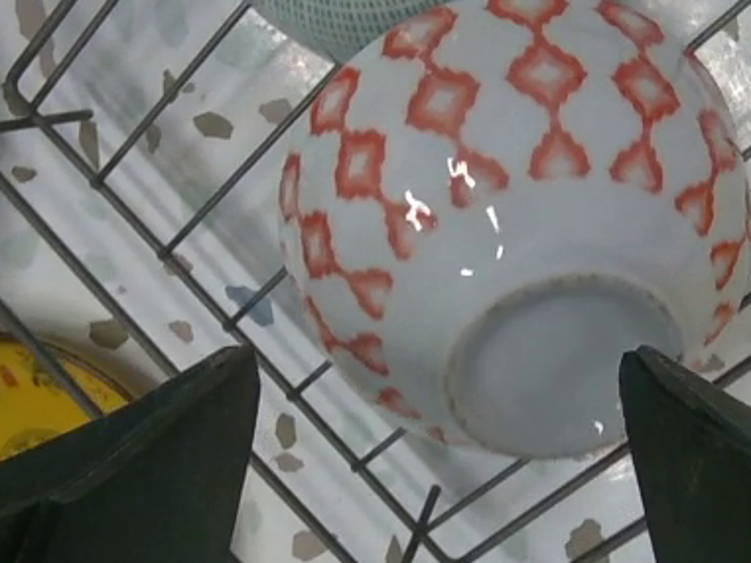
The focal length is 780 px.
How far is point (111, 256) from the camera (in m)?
0.27
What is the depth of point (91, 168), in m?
0.24
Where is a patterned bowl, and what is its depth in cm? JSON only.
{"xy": [513, 189], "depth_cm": 14.5}
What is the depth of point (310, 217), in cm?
16.2
